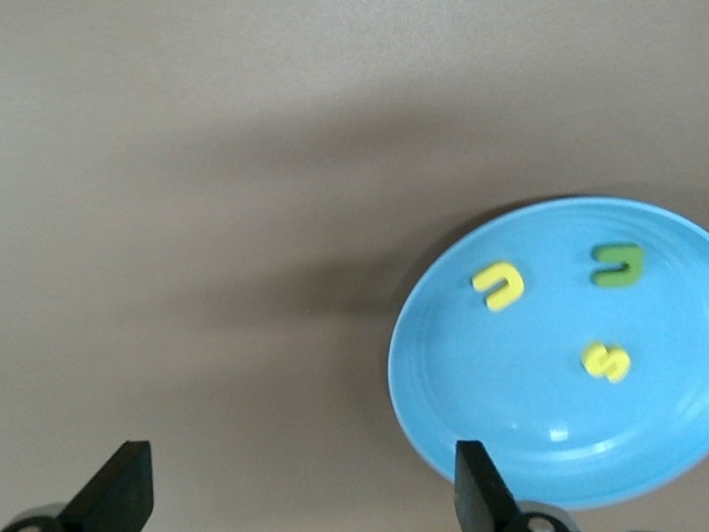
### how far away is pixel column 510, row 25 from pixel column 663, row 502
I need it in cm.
31.5cm

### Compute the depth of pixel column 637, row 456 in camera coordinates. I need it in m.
0.316m

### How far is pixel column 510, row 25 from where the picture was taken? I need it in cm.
24.6cm

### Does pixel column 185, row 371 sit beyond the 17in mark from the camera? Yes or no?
No

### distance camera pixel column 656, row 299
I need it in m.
0.286m

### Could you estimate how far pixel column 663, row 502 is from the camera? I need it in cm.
34.5cm

